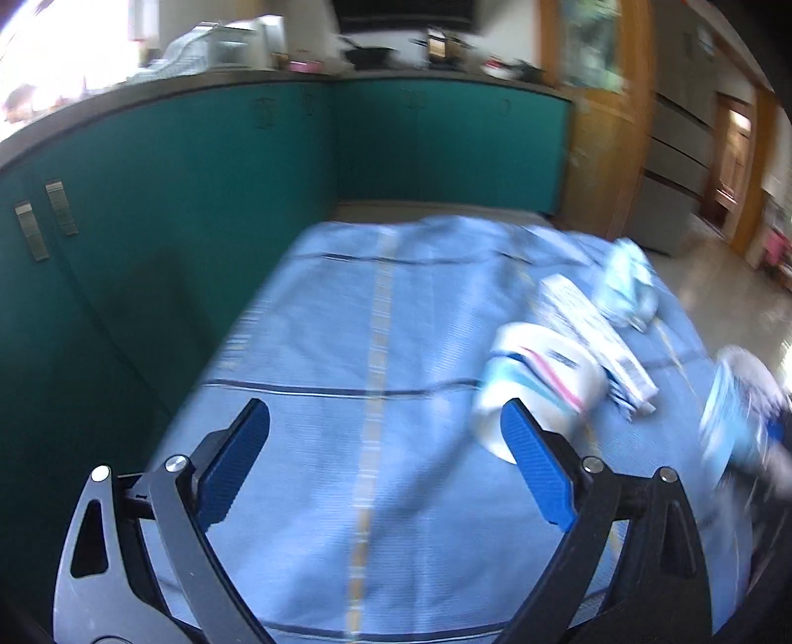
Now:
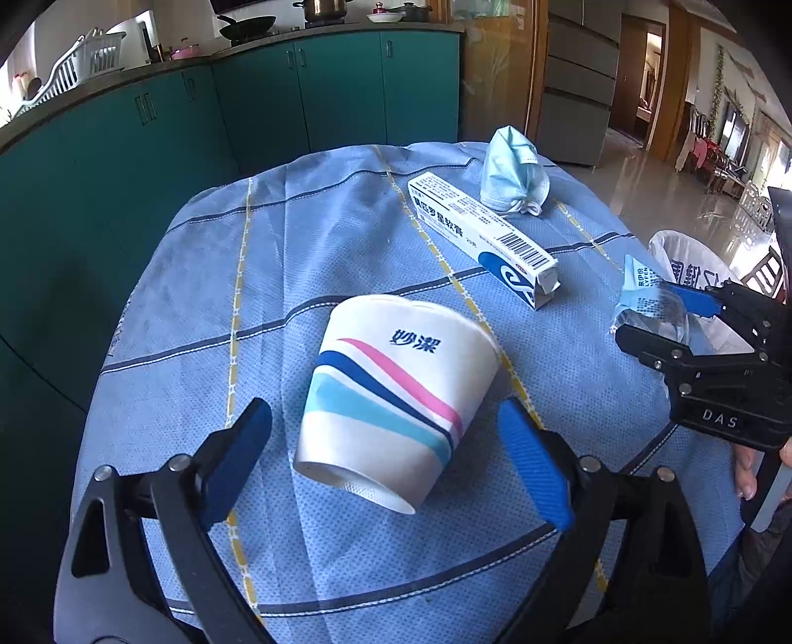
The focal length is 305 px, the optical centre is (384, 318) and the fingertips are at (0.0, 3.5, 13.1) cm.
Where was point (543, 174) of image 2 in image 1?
[654, 295]
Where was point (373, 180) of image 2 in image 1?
[509, 265]
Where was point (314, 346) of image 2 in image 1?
[460, 424]
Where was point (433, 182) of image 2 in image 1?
[570, 289]
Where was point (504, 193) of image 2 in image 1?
[617, 305]
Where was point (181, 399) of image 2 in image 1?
[312, 440]
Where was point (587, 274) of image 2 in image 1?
[668, 393]
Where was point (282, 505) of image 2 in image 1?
[408, 554]
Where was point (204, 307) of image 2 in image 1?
[339, 353]
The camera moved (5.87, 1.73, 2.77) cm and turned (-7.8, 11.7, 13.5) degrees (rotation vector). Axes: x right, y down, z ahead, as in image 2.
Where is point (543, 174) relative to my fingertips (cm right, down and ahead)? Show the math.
In image 1: (654, 295)
Lens distortion: noticeable, but triangulation still works here
Without the rotation = (654, 295) rotated by (7.8, -11.7, -13.5) degrees = (550, 209)
Disparity in y = 209 − 174 = 35 px
Pixels from centre = 209 − 318 = -109 px
Depth = (focal length × move down − pixels from centre × move ahead) ÷ disparity = (305 × 1.73 − (-109) × 2.77) ÷ 35 = (527.65 − (-301.93)) ÷ 35 = 829.58 ÷ 35 = 23.7 cm
Right of the camera ≈ 15.1 cm
Down from the camera ≈ -13.7 cm
Offset = (right, down, depth) − fingertips = (15.1, -13.7, 23.7) − (0.0, 3.5, 13.1) = (15.1, -17.2, 10.6) cm
If I closed now, would that point be between the fingertips? no
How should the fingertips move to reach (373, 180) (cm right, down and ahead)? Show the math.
In image 1: (509, 265)
Lens distortion: too large to triangulate
Estimated depth ≈ 28.4 cm
Right of the camera ≈ -1.0 cm
Down from the camera ≈ -13.9 cm
Offset = (right, down, depth) − fingertips = (-1.0, -13.9, 28.4) − (0.0, 3.5, 13.1) = (-1.0, -17.4, 15.3) cm
If I closed now, would that point be between the fingertips? no
